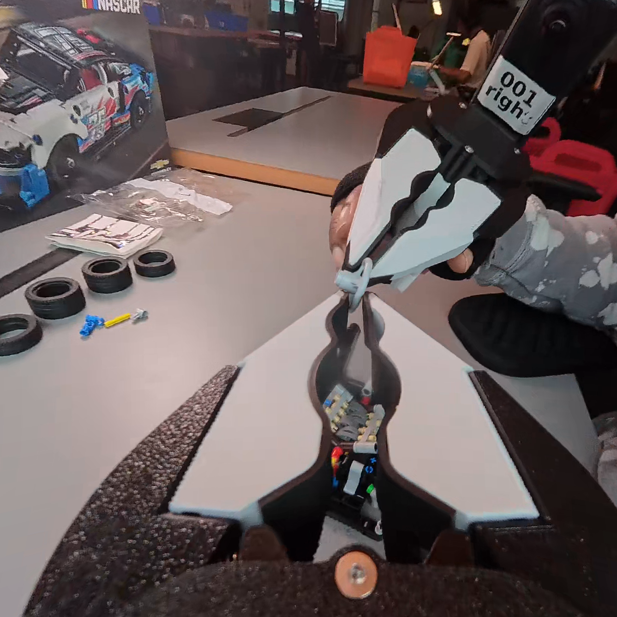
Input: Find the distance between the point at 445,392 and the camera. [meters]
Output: 0.083 m.
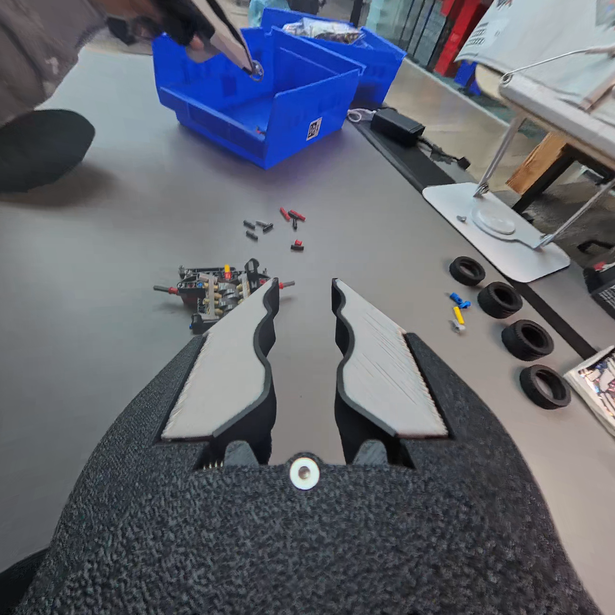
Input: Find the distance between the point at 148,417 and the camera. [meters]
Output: 0.066 m.
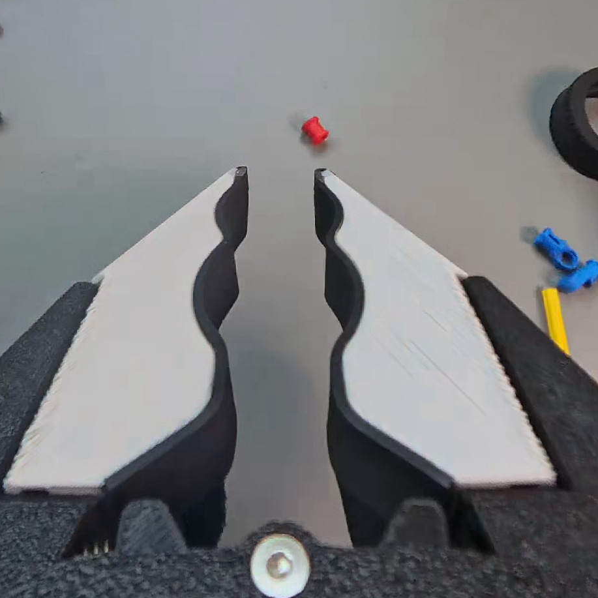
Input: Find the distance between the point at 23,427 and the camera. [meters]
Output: 0.071 m.
